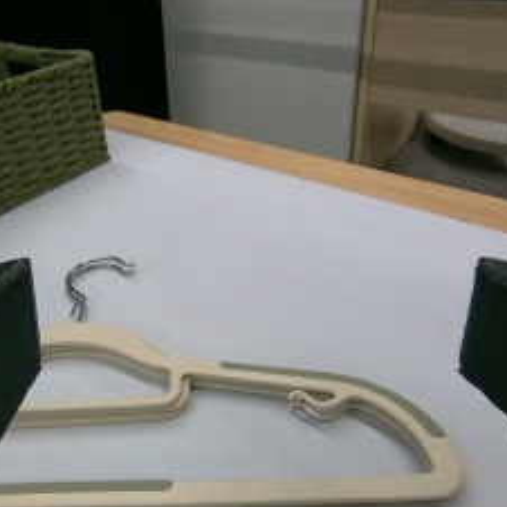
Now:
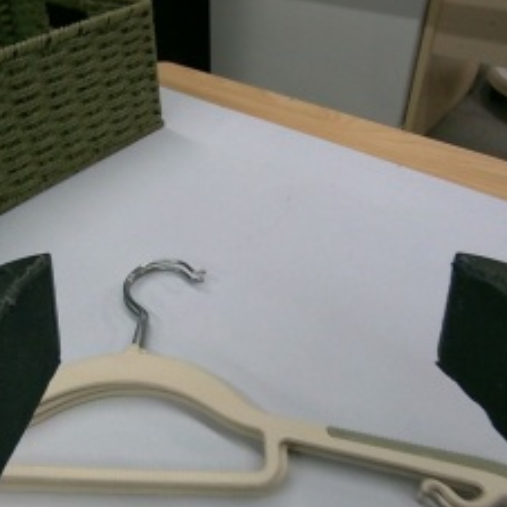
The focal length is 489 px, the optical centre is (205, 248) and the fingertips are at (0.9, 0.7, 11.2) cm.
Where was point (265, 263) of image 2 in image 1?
[188, 257]
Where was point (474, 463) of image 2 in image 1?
[332, 378]
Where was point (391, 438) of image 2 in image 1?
[270, 366]
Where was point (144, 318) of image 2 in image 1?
[81, 300]
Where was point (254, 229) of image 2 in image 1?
[181, 233]
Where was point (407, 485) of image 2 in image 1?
[284, 403]
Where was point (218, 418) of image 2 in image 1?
[136, 365]
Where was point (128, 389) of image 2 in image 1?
[66, 351]
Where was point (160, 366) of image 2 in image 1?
[90, 330]
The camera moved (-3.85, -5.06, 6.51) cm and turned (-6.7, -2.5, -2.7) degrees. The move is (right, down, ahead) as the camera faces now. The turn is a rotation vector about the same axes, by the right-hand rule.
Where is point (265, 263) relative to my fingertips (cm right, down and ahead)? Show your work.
In image 1: (188, 257)
Lens distortion: small
With the camera's turn undone = (188, 257) rotated by (6.7, 2.5, 2.7) degrees = (210, 199)
Shift in y = 199 − 263 = -64 px
Pixels from centre = 199 − 248 = -49 px
Depth = (focal length × move down − pixels from centre × move ahead) / shift = (489 × (-5.06) − (-49) × 6.51) / (-64) = (-2474.34 − (-318.99)) / (-64) = -2155.35 / (-64) = 33.7 cm
Right of the camera = (x − centre x) × depth / focal length = (265 − 205) × 33.7 / 489 = 4.1 cm
Down from the camera = (y − centre y) × depth / focal length = (263 − 248) × 33.7 / 489 = 1.0 cm
From the fingertips = (right, down, depth) − fingertips = (4.1, 1.0, 33.7) − (0.9, 0.7, 11.2) = (3.2, 0.3, 22.5) cm
Would closing now pinch that exact spot? no
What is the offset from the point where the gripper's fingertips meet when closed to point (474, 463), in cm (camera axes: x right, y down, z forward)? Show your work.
In image 1: (332, 378)
Lens distortion: small
With the camera's turn undone = (332, 378) rotated by (6.7, 2.5, 2.7) degrees = (347, 326)
Shift in y = 326 − 463 = -137 px
Pixels from centre = 326 − 248 = 78 px
Depth = (focal length × move down − pixels from centre × move ahead) / shift = (489 × (-5.06) − 78 × 6.51) / (-137) = (-2474.34 − 507.78) / (-137) = -2982.12 / (-137) = 21.8 cm
Right of the camera ≈ 12.1 cm
Down from the camera ≈ 9.7 cm
From the fingertips = (right, down, depth) − fingertips = (12.1, 9.7, 21.8) − (0.9, 0.7, 11.2) = (11.2, 9.0, 10.6) cm
Would closing now pinch that exact spot? no
